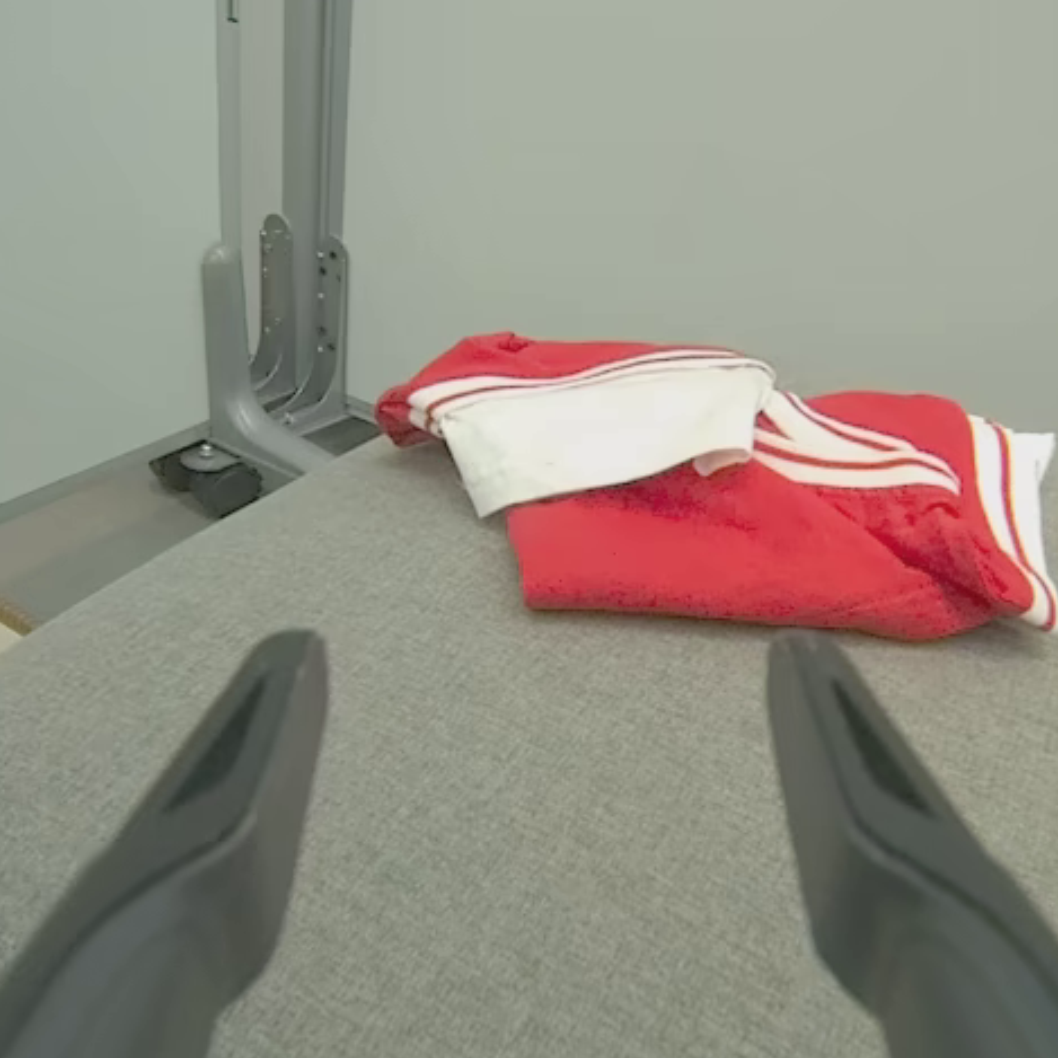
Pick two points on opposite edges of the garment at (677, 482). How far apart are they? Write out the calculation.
Physical size ≈ 20.4 cm
Endpoints: (458, 464), (1038, 512)
Apparent size = √((1038 − 458)² + (512 − 464)²) = 582 px
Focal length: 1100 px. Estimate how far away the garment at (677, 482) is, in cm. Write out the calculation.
Distance = focal length × physical size ÷ apparent size = 1100 × 20.4 ÷ 582 = 38.6 cm
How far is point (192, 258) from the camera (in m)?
0.973
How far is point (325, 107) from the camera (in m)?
1.015
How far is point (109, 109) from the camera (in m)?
0.840
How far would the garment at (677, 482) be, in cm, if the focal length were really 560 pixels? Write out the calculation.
Distance = focal length × physical size ÷ apparent size = 560 × 20.4 ÷ 582 = 19.6 cm
